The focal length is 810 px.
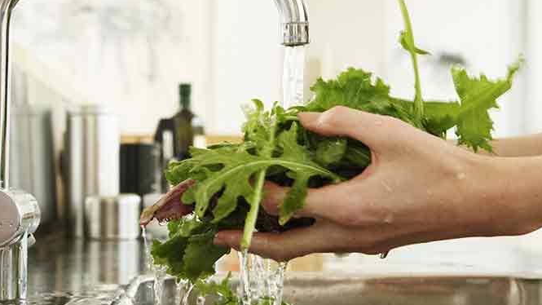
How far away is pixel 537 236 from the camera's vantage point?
323 centimetres

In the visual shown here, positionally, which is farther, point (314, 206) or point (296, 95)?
point (296, 95)

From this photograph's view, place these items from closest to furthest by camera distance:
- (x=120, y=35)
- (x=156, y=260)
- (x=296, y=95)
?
(x=156, y=260), (x=296, y=95), (x=120, y=35)

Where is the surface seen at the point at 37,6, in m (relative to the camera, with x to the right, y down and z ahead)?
(-1.36, -0.85, 4.65)

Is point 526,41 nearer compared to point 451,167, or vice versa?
point 451,167

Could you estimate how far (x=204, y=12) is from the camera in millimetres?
4578

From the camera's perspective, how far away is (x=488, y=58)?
16.2 ft

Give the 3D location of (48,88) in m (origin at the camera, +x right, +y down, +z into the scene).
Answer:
(-0.60, -0.17, 2.15)

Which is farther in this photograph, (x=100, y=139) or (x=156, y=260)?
(x=100, y=139)

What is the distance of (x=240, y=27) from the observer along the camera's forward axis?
4.48 m

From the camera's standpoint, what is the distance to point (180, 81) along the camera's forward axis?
4.62m

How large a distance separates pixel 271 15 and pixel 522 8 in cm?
168

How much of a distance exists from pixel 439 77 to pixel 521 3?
27.0 inches

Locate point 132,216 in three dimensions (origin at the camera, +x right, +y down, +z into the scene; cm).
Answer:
(-34, 16, 195)

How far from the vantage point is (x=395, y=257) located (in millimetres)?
1530

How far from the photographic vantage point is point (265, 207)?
53 cm

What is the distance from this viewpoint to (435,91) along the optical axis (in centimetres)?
511

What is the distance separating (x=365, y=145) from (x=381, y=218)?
6 cm

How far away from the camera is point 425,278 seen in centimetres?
119

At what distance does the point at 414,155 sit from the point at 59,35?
14.5 feet

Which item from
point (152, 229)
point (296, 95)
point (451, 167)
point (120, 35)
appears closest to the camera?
point (451, 167)

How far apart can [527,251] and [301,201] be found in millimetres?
1346

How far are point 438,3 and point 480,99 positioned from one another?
446 cm
